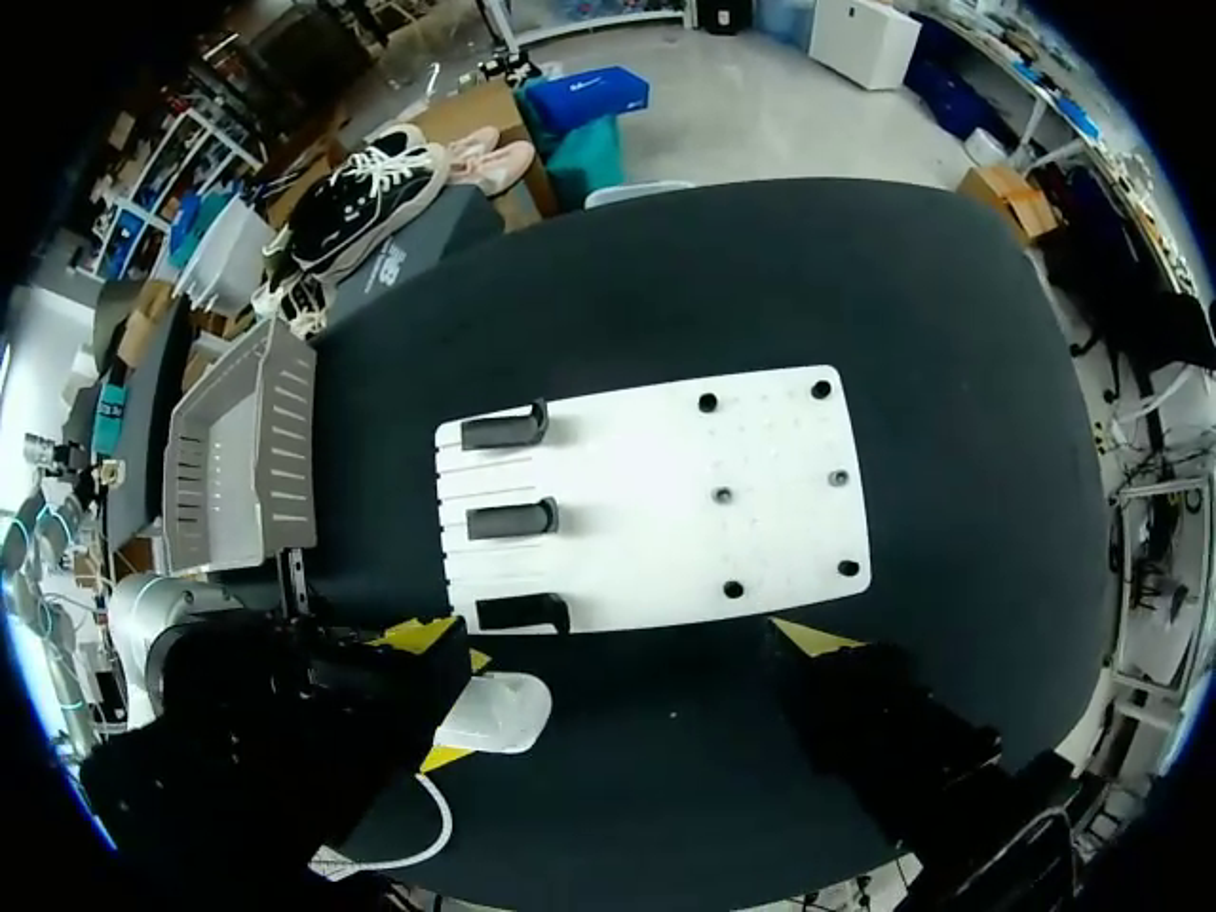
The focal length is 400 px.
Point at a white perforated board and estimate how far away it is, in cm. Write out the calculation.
Location: (643, 551)
Opposite edges: (636, 391), (666, 625)
Size in the image = sqrt((666 - 636)^2 + (625 - 391)^2) = 236 px
Physical size: about 15.6 cm
Depth = focal length * physical size / size in the image = 400 * 15.6 / 236 = 26.4 cm
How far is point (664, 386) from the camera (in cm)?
26.3
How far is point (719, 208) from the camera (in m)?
0.281
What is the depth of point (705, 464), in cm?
25.3
